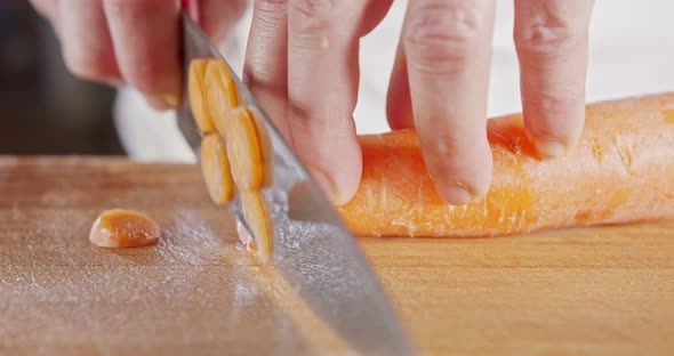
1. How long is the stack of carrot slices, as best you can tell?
About 5 cm.
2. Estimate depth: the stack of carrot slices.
About 29 cm.
